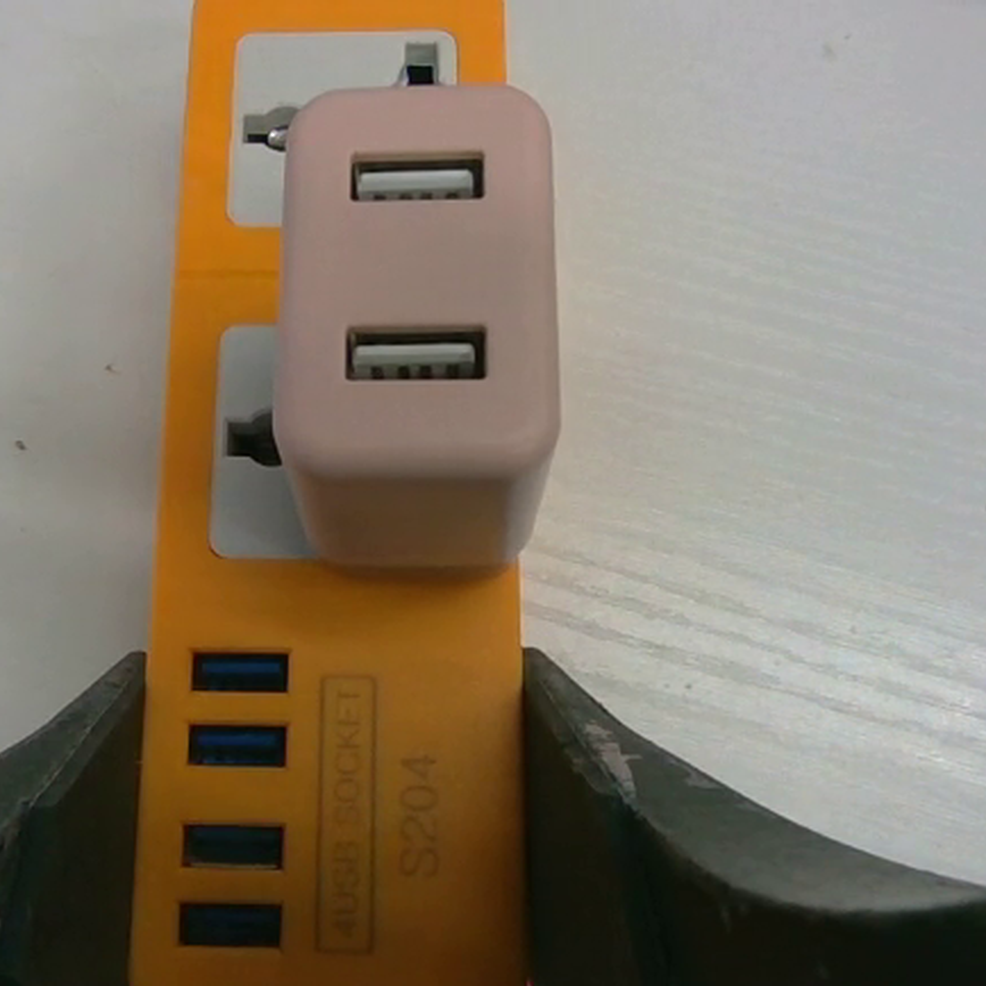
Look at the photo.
**Question:** Quick check: width of the plug @ (416, 369)?
A) 40 mm
B) 25 mm
C) 105 mm
D) 65 mm
**Answer:** B)

**Question:** What's the span of the plug @ (416, 369) along its longest direction?
A) 69 mm
B) 48 mm
C) 100 mm
**Answer:** B)

**Question:** What distance is the plug @ (416, 369) from the camera at?
A) 89 mm
B) 24 mm
C) 37 mm
D) 57 mm
**Answer:** A)

**Question:** The orange socket strip is how far from the camera?
A) 59 mm
B) 30 mm
C) 236 mm
D) 119 mm
**Answer:** D)

